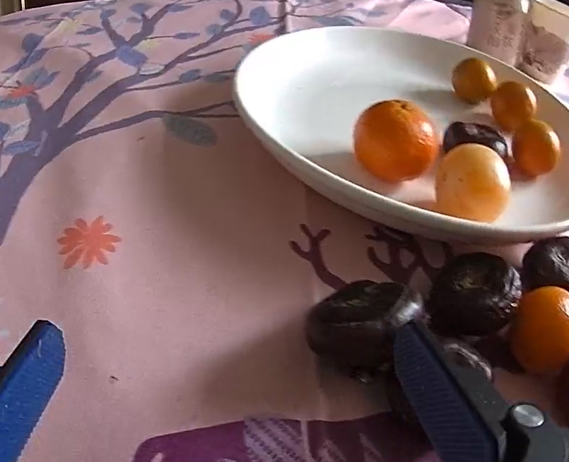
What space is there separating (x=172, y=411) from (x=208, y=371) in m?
0.021

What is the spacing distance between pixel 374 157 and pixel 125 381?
6.17 inches

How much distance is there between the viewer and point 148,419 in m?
0.140

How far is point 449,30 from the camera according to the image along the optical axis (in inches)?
18.63

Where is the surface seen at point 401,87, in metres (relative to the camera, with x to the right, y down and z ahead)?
(0.096, -0.113, 0.327)

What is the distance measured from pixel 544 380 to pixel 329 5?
474 millimetres

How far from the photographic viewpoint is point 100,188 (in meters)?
0.221

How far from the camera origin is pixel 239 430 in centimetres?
14.2

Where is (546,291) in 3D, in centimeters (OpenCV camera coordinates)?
(11.3, 2.7, 16.0)

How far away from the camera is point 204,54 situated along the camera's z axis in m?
0.363

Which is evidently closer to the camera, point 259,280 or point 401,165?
point 259,280

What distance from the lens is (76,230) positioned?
0.652 feet

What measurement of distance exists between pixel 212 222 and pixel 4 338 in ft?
0.371

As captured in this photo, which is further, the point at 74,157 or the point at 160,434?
the point at 74,157

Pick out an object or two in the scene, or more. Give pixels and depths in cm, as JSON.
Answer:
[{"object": "pink patterned tablecloth", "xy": [93, 239], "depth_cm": 19.6}, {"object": "white plate", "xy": [305, 83], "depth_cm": 30.9}]

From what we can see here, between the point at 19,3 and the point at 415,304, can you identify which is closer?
the point at 415,304

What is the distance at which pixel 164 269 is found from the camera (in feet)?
0.618

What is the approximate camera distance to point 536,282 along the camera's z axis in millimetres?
187
